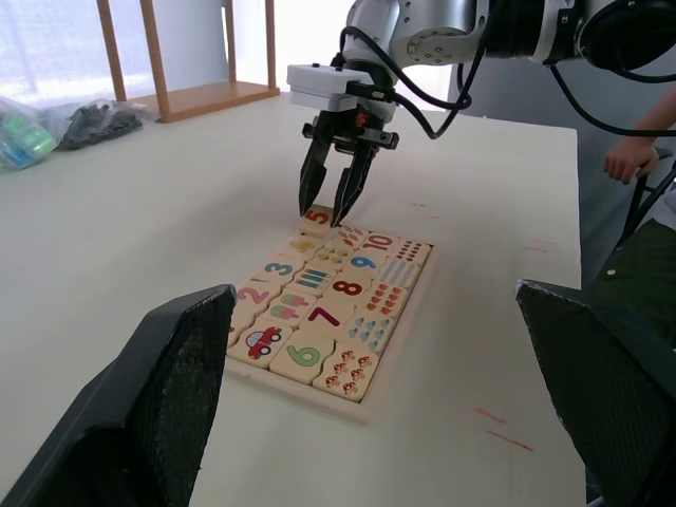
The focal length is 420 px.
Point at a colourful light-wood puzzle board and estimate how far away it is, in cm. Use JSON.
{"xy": [324, 316], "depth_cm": 27.1}
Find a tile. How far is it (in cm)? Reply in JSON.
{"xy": [303, 354], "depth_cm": 24.2}
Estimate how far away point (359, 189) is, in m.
0.38
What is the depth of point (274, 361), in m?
0.24
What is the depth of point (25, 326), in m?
0.26
